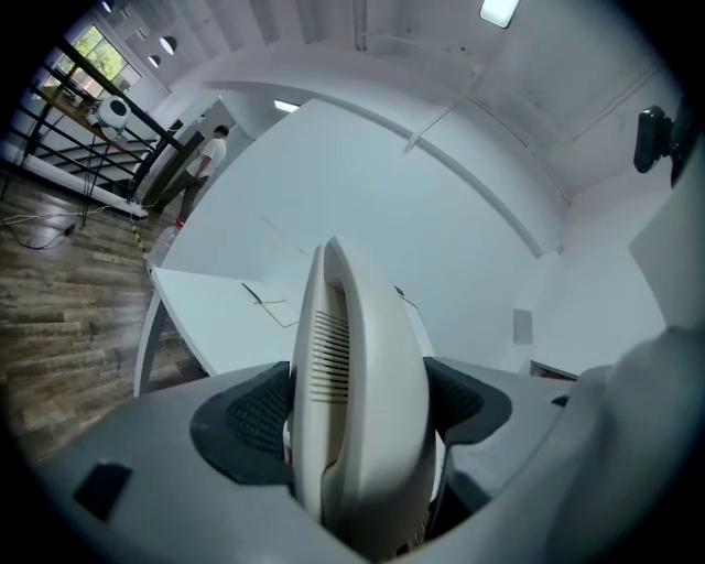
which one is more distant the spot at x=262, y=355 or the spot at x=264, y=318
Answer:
The spot at x=264, y=318.
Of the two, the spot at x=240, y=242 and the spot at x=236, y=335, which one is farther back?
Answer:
The spot at x=240, y=242.
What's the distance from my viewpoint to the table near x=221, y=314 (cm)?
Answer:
42cm.
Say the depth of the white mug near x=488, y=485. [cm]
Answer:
I don't see a white mug.
